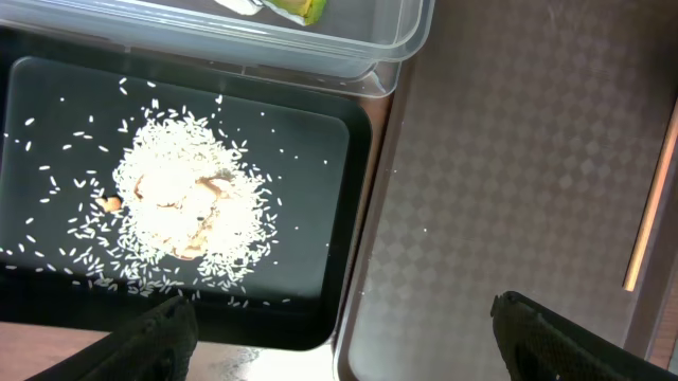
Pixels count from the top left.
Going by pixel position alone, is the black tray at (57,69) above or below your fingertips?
Above

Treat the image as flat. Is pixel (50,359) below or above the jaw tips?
Below

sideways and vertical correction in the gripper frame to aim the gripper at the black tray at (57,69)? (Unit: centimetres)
Left: 20.5 cm, then up: 4.3 cm

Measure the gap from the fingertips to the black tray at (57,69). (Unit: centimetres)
Approximately 28.1 cm

